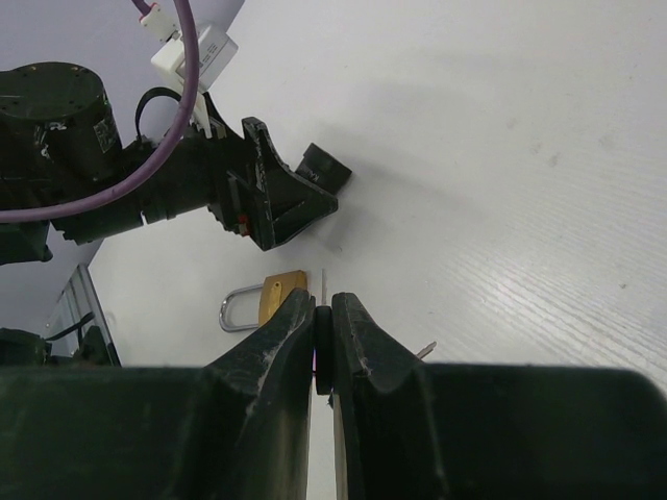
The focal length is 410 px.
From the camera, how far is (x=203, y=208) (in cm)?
54.5

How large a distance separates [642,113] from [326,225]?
0.816 ft

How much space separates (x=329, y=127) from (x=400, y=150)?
0.343 feet

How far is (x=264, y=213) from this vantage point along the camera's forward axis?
30.4cm

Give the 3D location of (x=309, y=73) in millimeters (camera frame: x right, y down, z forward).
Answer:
(-27, -212, 497)

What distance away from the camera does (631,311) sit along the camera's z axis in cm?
22.1

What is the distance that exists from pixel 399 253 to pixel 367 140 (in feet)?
0.422

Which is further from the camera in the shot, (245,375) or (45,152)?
(45,152)

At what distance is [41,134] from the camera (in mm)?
222

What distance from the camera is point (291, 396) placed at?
7.6 centimetres

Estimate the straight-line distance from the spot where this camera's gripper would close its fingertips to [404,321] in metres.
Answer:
0.169

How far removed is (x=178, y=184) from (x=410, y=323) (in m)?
0.199

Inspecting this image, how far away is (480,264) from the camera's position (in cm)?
28.2

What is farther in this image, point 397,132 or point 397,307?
point 397,132

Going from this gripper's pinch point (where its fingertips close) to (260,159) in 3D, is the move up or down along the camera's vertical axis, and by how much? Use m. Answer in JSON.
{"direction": "up", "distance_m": 0.079}

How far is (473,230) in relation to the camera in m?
0.294

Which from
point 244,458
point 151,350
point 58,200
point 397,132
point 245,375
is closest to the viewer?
point 244,458

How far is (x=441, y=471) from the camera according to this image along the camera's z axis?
3.3 centimetres

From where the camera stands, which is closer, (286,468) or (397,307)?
(286,468)

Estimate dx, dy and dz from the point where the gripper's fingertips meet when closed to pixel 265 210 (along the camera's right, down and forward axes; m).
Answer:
(-0.046, -0.045, 0.154)

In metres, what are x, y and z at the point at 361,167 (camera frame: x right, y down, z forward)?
(0.029, -0.075, 0.387)

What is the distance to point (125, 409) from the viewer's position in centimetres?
3.1

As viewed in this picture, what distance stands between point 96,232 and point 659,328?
1.145 feet

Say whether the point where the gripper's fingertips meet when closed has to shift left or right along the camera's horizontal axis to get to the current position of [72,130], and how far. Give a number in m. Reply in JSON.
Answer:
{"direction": "left", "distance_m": 0.142}

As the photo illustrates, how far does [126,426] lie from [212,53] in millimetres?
283

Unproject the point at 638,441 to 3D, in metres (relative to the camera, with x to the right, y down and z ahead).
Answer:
(0.023, 0.015, 0.030)

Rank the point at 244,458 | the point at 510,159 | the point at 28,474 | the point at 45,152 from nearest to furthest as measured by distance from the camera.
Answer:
1. the point at 28,474
2. the point at 244,458
3. the point at 45,152
4. the point at 510,159
